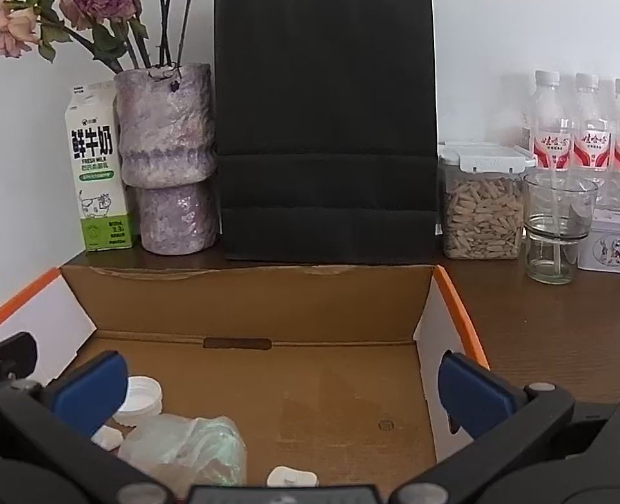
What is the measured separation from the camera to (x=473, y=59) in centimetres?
57.0

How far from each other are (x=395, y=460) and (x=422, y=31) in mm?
411

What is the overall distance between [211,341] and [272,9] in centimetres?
37.0

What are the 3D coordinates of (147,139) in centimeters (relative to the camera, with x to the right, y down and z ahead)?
(-19.5, -13.6, 54.4)

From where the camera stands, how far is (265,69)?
0.52 m

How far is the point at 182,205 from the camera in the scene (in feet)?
1.95

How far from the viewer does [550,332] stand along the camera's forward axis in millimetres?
392

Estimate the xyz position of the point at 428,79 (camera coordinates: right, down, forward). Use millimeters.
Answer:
(128, -182, 476)

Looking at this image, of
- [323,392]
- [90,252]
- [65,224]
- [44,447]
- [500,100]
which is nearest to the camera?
[44,447]

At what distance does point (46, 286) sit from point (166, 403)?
0.491ft

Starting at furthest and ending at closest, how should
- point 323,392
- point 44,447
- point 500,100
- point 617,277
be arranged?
point 500,100
point 617,277
point 323,392
point 44,447

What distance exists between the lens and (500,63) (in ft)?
1.86

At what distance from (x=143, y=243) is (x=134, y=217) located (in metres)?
0.05

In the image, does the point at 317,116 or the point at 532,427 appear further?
the point at 317,116

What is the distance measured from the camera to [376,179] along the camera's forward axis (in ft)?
1.75

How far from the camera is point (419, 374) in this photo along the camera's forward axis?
34.8cm

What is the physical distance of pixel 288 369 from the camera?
36.6cm

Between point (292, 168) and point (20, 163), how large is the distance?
526 mm

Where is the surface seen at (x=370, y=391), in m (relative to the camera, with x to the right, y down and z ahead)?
(0.044, 0.101, 0.335)

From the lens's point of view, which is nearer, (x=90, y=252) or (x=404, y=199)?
(x=404, y=199)

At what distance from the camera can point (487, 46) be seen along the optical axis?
0.56m

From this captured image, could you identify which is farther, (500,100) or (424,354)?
(500,100)

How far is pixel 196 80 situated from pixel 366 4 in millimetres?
222
